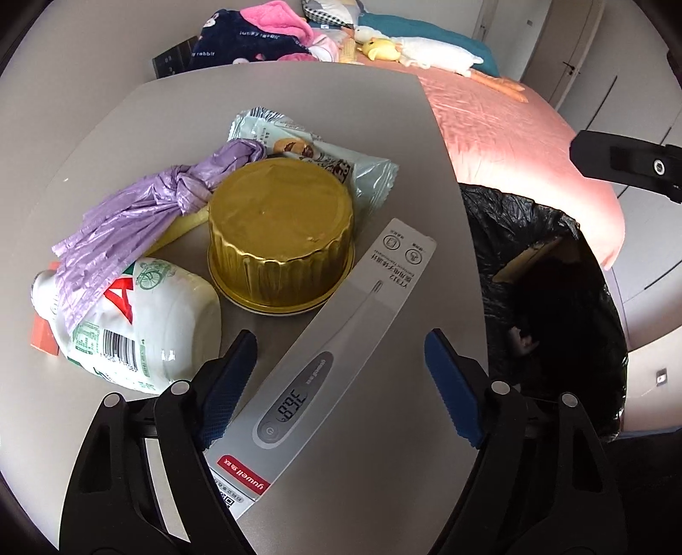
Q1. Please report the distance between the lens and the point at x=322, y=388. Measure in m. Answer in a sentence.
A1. The distance from the camera to the point at x=322, y=388 is 0.090 metres.

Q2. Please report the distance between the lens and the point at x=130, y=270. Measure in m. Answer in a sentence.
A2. The distance from the camera to the point at x=130, y=270 is 0.092 metres.

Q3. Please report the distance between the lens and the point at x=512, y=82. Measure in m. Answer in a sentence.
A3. The distance from the camera to the point at x=512, y=82 is 1.080 metres.

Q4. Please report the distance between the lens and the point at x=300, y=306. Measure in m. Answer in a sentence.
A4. The distance from the camera to the point at x=300, y=306 is 0.116 metres.

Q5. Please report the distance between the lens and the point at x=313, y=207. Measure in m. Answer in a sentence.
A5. The distance from the camera to the point at x=313, y=207 is 0.113 metres.

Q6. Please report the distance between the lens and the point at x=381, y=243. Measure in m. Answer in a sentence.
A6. The distance from the camera to the point at x=381, y=243 is 0.122 metres.

